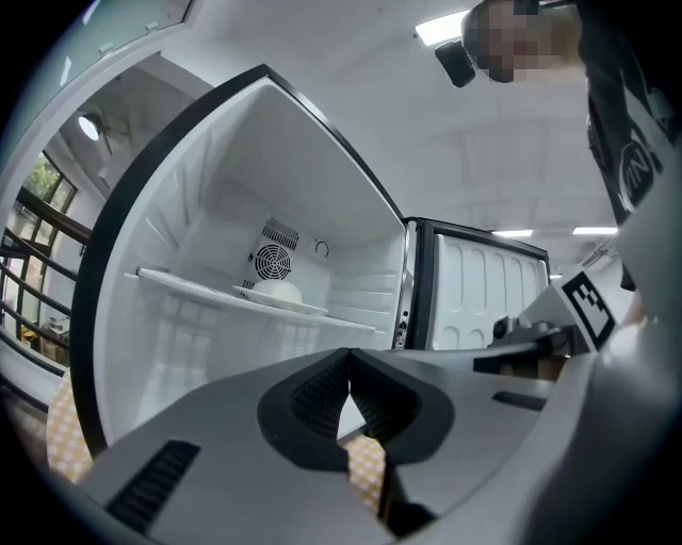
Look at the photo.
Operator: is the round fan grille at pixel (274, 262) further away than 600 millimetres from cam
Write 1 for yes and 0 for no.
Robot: 0
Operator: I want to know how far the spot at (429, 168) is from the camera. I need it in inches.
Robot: Estimated at 94.1 inches.
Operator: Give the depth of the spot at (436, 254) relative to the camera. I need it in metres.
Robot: Roughly 0.303 metres.
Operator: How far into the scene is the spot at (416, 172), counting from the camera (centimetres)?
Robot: Approximately 253.5 centimetres.
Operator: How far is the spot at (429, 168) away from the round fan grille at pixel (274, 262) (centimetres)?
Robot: My estimate is 323.3 centimetres.
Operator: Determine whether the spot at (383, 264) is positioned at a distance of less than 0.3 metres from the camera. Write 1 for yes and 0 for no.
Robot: 0
